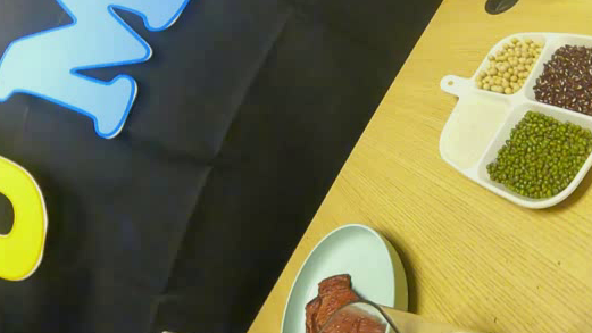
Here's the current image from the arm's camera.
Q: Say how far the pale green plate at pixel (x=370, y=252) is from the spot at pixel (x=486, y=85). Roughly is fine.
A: About 22 cm
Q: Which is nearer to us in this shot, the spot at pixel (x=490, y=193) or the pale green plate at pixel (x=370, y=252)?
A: The spot at pixel (x=490, y=193)
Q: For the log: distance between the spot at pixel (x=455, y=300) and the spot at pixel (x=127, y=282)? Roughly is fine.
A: About 62 cm
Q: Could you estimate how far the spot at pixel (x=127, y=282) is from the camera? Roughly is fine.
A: About 64 cm
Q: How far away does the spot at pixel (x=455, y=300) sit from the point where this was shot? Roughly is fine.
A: About 25 cm
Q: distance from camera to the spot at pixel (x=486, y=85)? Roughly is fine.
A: About 30 cm
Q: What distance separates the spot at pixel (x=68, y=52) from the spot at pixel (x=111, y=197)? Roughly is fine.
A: About 30 cm
